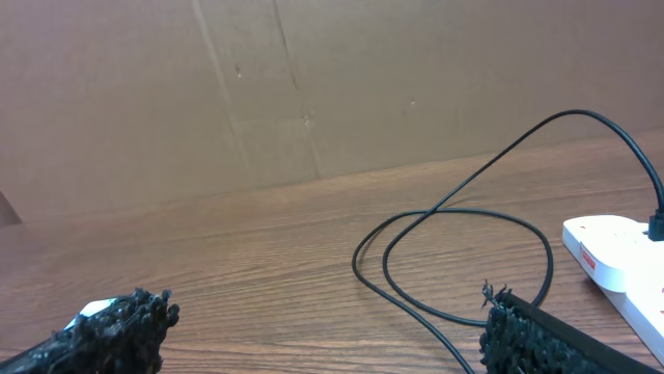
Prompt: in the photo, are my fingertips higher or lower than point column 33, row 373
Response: higher

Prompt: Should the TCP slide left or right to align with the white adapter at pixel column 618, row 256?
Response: right

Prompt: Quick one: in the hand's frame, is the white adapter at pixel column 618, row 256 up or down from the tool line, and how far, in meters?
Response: down 0.089 m

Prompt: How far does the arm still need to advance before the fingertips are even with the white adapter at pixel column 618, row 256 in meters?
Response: approx. 0.147 m

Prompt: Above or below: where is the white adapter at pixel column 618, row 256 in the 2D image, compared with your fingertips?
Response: above

